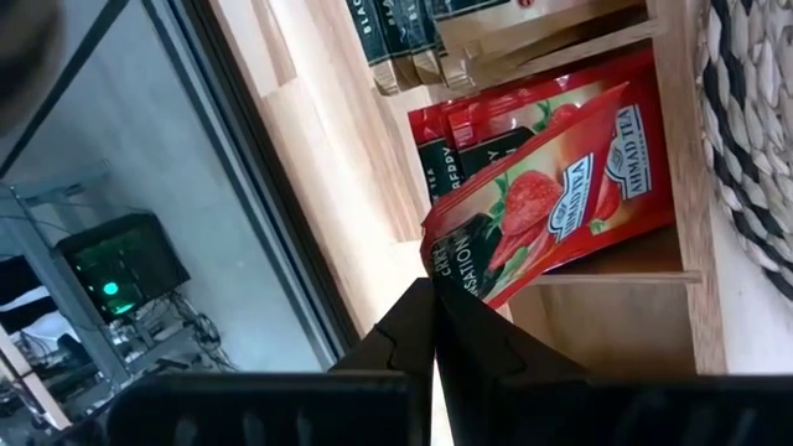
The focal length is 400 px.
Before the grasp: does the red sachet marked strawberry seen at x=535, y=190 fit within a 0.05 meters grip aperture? Yes.
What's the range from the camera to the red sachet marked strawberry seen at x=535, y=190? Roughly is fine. The camera is 12 centimeters from the red sachet marked strawberry seen at x=535, y=190.
